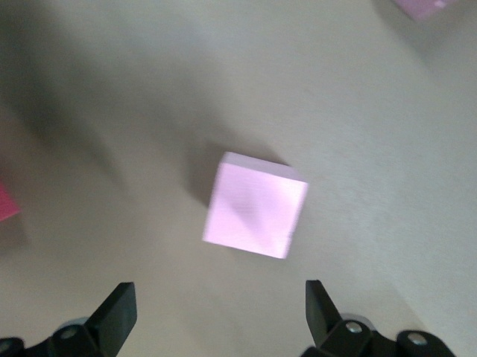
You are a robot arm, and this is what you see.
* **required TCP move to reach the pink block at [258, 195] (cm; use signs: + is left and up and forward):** (-2, 5, 4)
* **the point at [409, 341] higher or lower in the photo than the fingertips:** lower
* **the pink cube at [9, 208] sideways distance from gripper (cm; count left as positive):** 20
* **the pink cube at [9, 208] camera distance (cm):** 27
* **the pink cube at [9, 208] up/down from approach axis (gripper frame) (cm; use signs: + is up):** 2
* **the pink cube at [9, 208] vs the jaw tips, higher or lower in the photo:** higher
